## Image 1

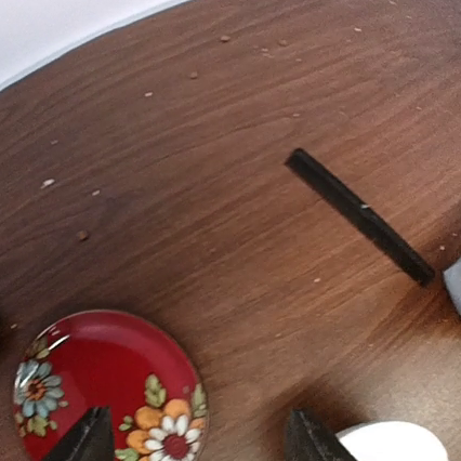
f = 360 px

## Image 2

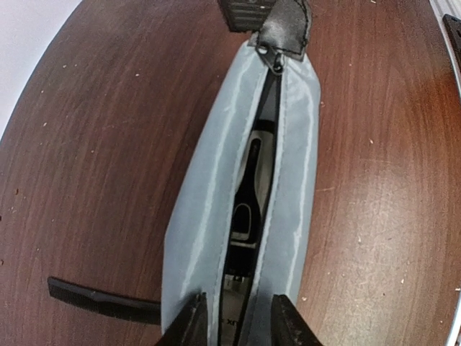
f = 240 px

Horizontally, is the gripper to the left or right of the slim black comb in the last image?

right

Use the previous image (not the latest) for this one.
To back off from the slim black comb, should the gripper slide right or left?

left

